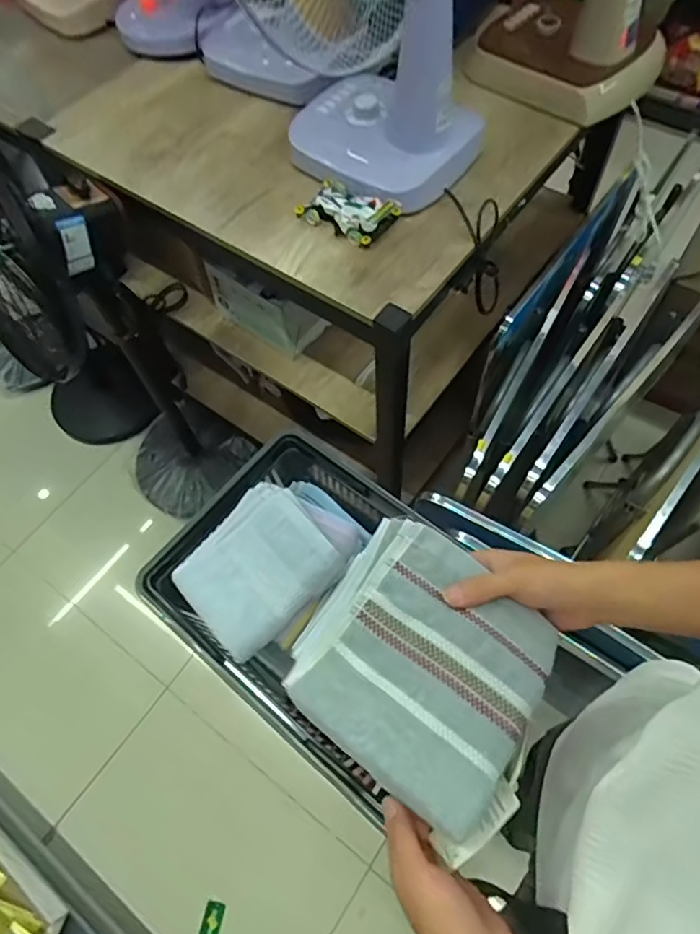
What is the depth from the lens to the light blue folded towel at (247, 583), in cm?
75.0
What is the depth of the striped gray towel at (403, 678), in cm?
45.0
